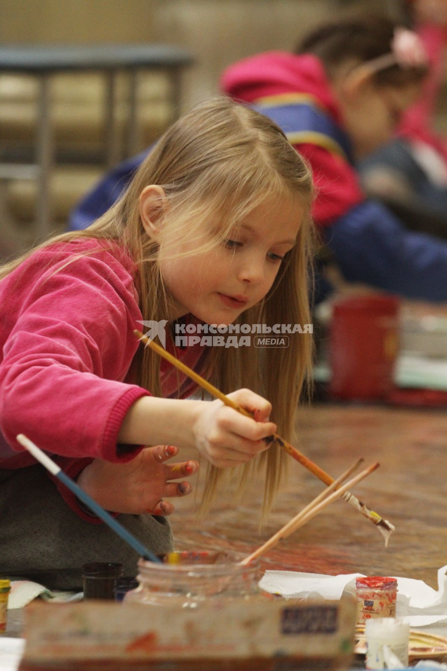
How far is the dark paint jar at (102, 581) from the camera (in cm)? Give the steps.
Edge pixels: (82, 573), (122, 573)
Actual size ~ 3.5 cm
Apparent size = 122 - 82 = 40 px
Focal length ~ 4610 px
Depth = focal length * actual size / apparent size = 4610 * 3.5 / 40 = 403.4 cm
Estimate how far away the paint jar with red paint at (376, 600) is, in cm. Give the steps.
Edge pixels: (364, 576), (364, 623)
Actual size ~ 4.1 cm
Apparent size = 623 - 576 = 47 px
Depth = focal length * actual size / apparent size = 4610 * 4.1 / 47 = 402.1 cm
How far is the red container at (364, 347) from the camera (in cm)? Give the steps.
Edge pixels: (364, 295), (364, 400)
Actual size ~ 17.4 cm
Apparent size = 400 - 295 = 105 px
Depth = focal length * actual size / apparent size = 4610 * 17.4 / 105 = 763.9 cm
